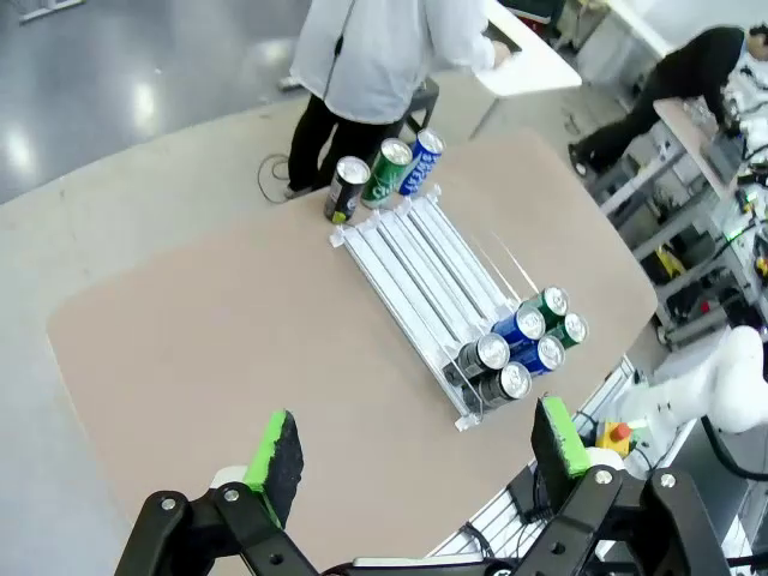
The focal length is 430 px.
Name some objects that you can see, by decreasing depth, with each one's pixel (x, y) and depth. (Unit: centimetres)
1. black stool: [426, 95]; 174.2 cm
2. white table: [537, 66]; 129.1 cm
3. red emergency stop button: [622, 431]; 83.0 cm
4. white can rack: [426, 274]; 75.0 cm
5. blue soda can: [429, 148]; 71.0 cm
6. green soda can: [394, 157]; 66.4 cm
7. black soda can: [352, 174]; 64.8 cm
8. green soda can: [552, 303]; 64.5 cm
9. green soda can: [574, 330]; 63.8 cm
10. blue soda can: [527, 325]; 60.3 cm
11. blue soda can: [546, 355]; 59.6 cm
12. black soda can: [491, 352]; 58.5 cm
13. black soda can: [511, 383]; 57.8 cm

